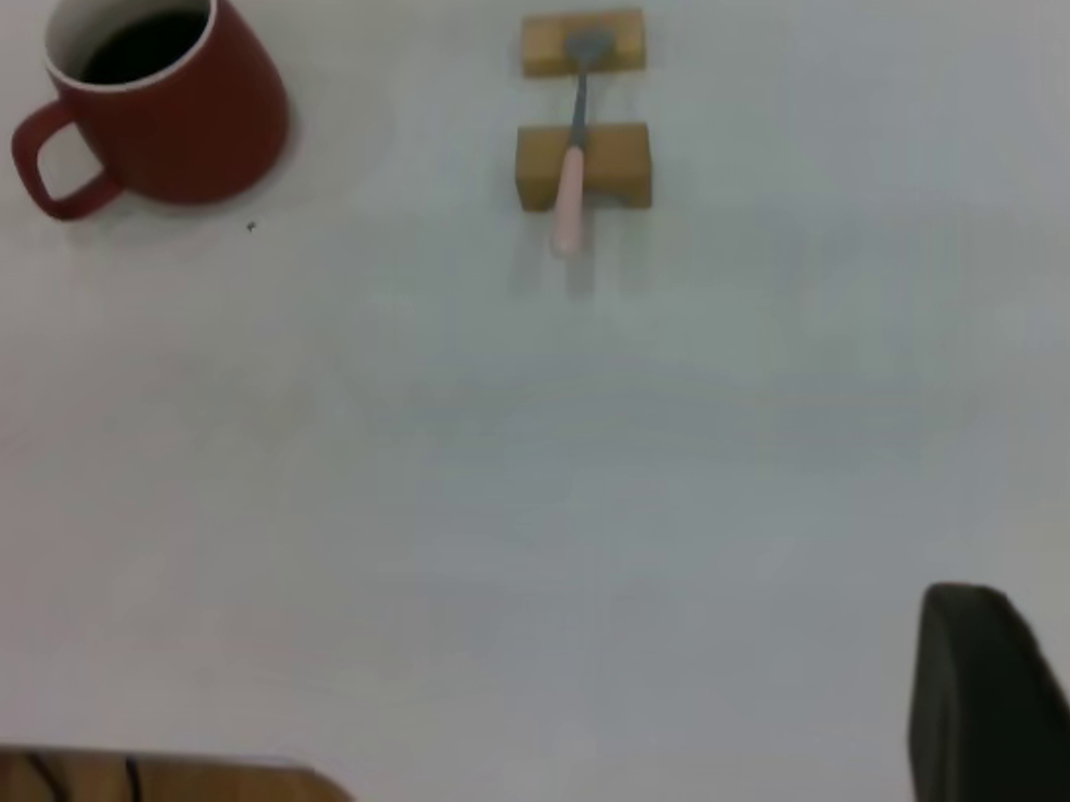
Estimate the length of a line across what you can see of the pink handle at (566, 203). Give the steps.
Physical size: about 5.0 cm
Opposite edges: (565, 256), (569, 148)
Size in pixels = sqrt((569 - 565)^2 + (256 - 148)^2) = 108 px
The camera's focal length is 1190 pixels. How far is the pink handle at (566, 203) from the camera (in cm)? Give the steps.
Depth = focal length * physical size / size in pixels = 1190 * 5.0 / 108 = 55.1 cm
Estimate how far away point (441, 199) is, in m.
0.587
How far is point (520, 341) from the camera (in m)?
0.546
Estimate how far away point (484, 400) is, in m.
0.534
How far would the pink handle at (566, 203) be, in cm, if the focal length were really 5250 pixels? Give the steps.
Depth = focal length * physical size / size in pixels = 5250 * 5.0 / 108 = 243.1 cm
